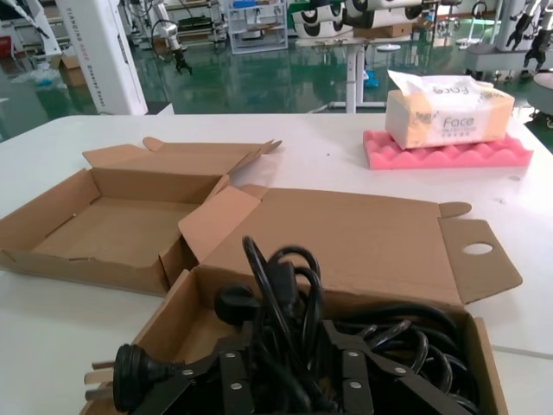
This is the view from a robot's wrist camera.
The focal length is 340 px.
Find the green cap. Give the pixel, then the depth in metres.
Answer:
I don't see any green cap in this image.
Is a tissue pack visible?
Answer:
Yes
